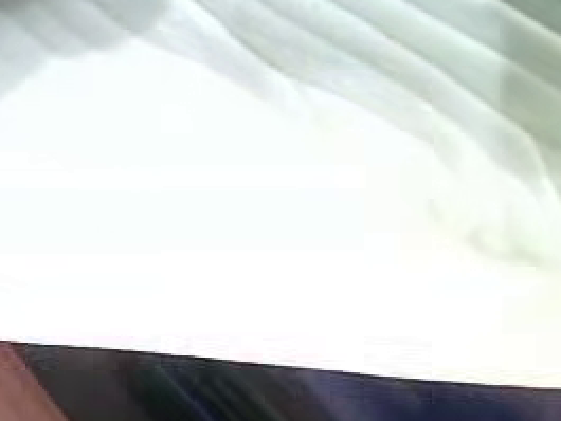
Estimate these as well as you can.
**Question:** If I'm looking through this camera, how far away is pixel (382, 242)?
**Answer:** Approximately 0.102 meters.

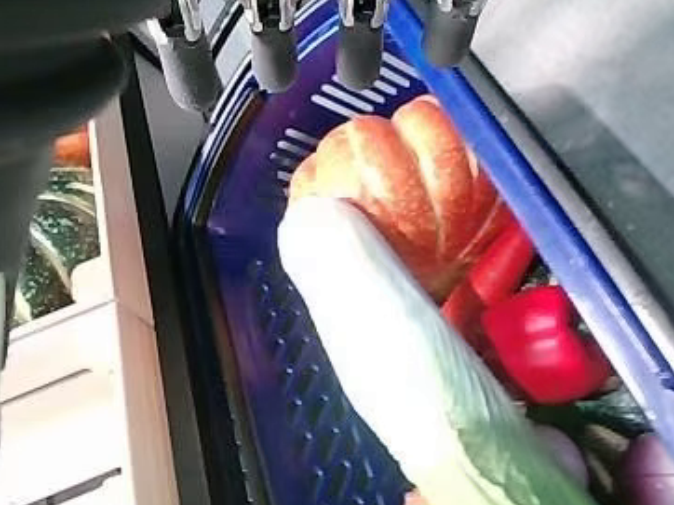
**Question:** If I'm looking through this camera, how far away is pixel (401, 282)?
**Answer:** Approximately 0.394 meters.

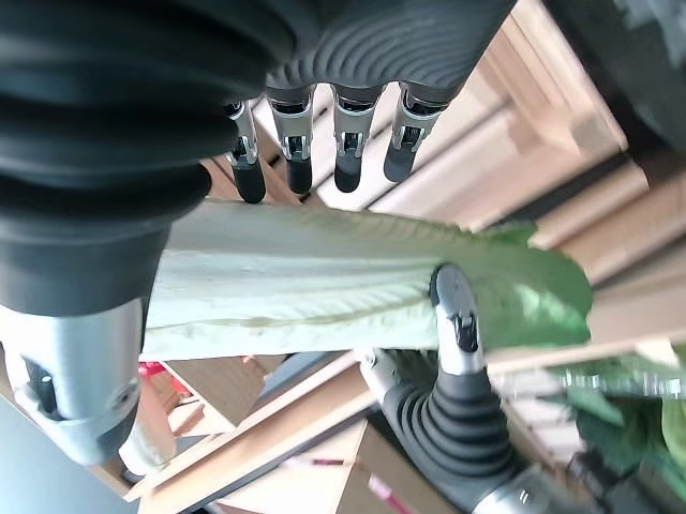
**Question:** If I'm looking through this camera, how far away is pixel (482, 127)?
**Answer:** Approximately 0.452 meters.

